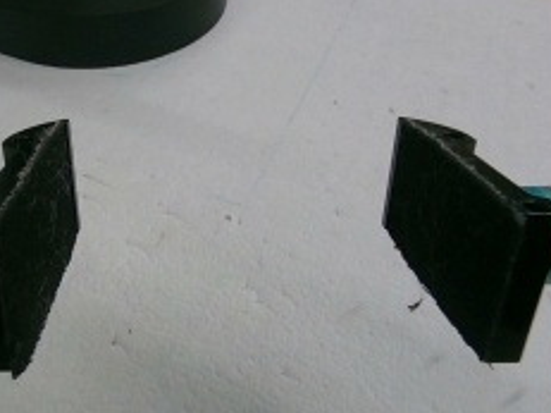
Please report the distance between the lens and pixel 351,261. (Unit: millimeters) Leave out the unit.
189

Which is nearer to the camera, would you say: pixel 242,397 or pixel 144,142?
pixel 242,397

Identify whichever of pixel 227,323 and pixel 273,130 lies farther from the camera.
pixel 273,130

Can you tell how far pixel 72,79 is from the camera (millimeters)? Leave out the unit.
242

